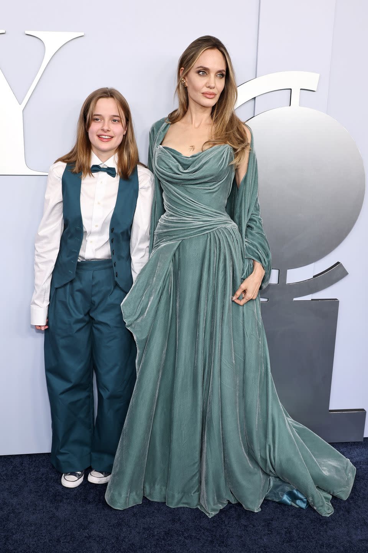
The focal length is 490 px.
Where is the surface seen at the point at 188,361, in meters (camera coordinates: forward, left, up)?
(1.78, -0.01, -0.31)

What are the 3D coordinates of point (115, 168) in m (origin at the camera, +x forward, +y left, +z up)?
(1.86, 0.26, 0.41)

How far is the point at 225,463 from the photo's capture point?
183cm

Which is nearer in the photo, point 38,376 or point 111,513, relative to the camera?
point 111,513

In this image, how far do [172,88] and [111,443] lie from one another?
1456 millimetres

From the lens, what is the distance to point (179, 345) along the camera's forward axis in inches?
69.5

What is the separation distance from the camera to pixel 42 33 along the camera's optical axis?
1.84 metres

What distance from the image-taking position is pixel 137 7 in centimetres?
187

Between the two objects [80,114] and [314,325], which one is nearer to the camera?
[80,114]

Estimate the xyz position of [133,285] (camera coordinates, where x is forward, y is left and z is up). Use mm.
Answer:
(1819, 187, -35)

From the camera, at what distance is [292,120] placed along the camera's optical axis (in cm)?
199

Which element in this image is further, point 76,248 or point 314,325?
point 314,325

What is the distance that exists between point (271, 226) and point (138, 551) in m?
1.32

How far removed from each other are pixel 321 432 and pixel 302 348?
43 cm

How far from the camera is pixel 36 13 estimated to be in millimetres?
1841

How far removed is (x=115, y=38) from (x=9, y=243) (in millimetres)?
913

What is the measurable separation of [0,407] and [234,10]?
6.27ft

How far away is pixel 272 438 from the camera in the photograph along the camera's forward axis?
1863 millimetres

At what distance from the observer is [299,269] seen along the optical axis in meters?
2.15

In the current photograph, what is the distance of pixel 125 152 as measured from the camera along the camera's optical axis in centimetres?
185

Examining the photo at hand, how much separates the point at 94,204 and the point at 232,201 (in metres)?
0.52
